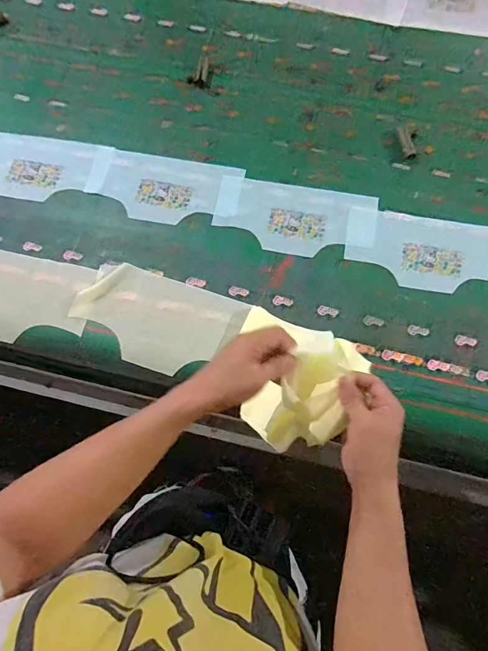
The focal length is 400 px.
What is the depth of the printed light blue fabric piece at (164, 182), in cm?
74.3
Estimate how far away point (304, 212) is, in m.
0.72
